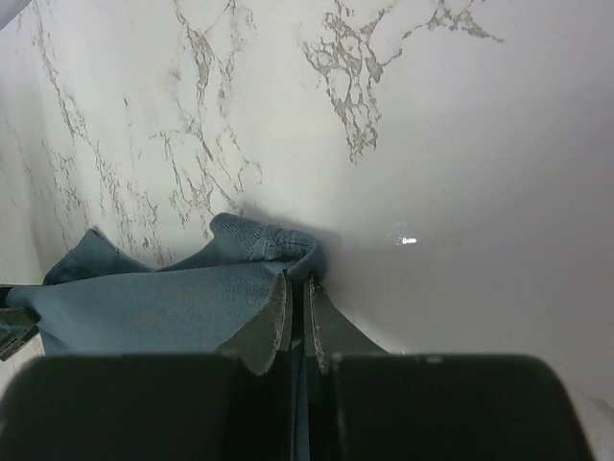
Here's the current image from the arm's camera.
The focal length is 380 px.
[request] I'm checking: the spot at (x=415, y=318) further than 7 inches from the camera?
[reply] No.
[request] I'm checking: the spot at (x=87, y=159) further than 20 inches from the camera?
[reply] No.
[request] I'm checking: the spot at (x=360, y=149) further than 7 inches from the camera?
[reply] No.
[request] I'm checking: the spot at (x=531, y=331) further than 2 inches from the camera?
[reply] Yes.
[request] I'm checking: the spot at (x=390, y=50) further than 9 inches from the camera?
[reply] No.
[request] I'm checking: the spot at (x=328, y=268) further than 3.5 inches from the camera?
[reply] Yes.
